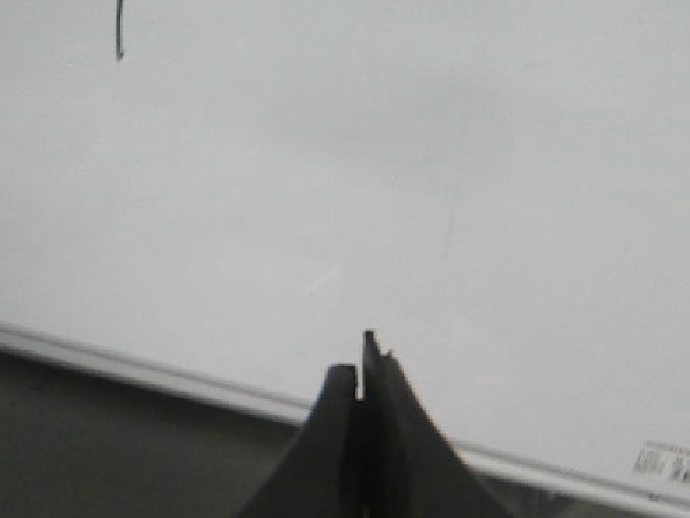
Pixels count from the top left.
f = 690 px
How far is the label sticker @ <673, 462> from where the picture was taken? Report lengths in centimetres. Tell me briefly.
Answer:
The camera is separated from the label sticker @ <673, 462> by 45.4 centimetres.
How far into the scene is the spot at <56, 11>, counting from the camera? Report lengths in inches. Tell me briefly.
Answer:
Looking through the camera, the spot at <56, 11> is about 15.3 inches away.
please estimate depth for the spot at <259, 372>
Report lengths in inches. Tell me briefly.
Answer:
The spot at <259, 372> lies at roughly 18.7 inches from the camera.
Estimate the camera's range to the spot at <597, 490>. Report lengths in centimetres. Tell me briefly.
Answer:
In camera coordinates, the spot at <597, 490> has a depth of 47.5 centimetres.
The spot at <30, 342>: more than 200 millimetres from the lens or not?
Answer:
Yes.
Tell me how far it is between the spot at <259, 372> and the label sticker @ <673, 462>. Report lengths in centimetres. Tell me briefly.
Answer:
The distance of the spot at <259, 372> from the label sticker @ <673, 462> is about 27.8 centimetres.
